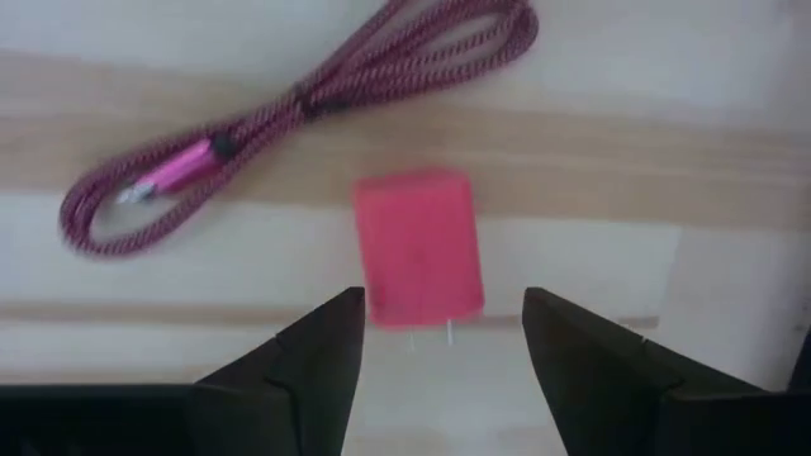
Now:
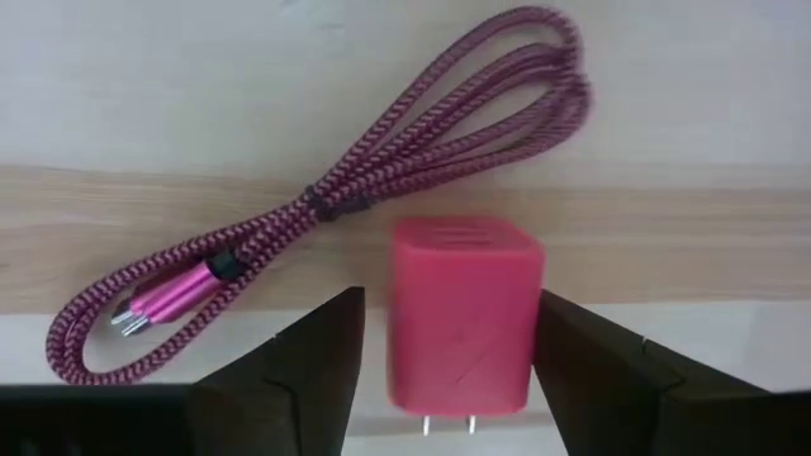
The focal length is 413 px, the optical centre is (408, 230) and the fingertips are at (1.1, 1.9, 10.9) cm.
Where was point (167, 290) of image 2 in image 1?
[171, 162]
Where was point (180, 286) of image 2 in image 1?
[184, 158]
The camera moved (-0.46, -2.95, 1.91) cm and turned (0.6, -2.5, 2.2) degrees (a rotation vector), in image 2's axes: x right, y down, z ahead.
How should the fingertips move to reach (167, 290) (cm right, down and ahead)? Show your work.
In image 1: (171, 162)
Lens distortion: small
With the camera's turn undone = (171, 162) rotated by (-0.6, 2.5, -2.2) degrees = (192, 177)
Disparity in y = 177 - 290 = -113 px
Pixels from centre = 177 - 230 = -53 px
Depth = (focal length · move down - pixels from centre · move ahead) / disparity = (413 · (-2.95) - (-53) · 1.91) / (-113) = (-1218.35 - (-101.23)) / (-113) = -1117.12 / (-113) = 9.9 cm
Right of the camera = (x - centre x) · depth / focal length = (167 - 408) · 9.9 / 413 = -5.8 cm
Down from the camera = (y - centre y) · depth / focal length = (290 - 230) · 9.9 / 413 = 1.4 cm
Offset = (right, down, depth) - fingertips = (-5.8, 1.4, 9.9) - (1.1, 1.9, 10.9) = (-6.9, -0.5, -1.0) cm
Would the fingertips close on that exact spot? no
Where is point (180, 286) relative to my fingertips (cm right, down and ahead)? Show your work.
In image 1: (184, 158)
Lens distortion: small
With the camera's turn undone = (184, 158) rotated by (-0.6, 2.5, -2.2) degrees = (205, 172)
Disparity in y = 172 - 286 = -114 px
Pixels from centre = 172 - 230 = -58 px
Depth = (focal length · move down - pixels from centre · move ahead) / disparity = (413 · (-2.95) - (-58) · 1.91) / (-114) = (-1218.35 - (-110.78)) / (-114) = -1107.57 / (-114) = 9.7 cm
Right of the camera = (x - centre x) · depth / focal length = (180 - 408) · 9.7 / 413 = -5.4 cm
Down from the camera = (y - centre y) · depth / focal length = (286 - 230) · 9.7 / 413 = 1.3 cm
Offset = (right, down, depth) - fingertips = (-5.4, 1.3, 9.7) - (1.1, 1.9, 10.9) = (-6.5, -0.6, -1.2) cm
Would the fingertips close on that exact spot? no
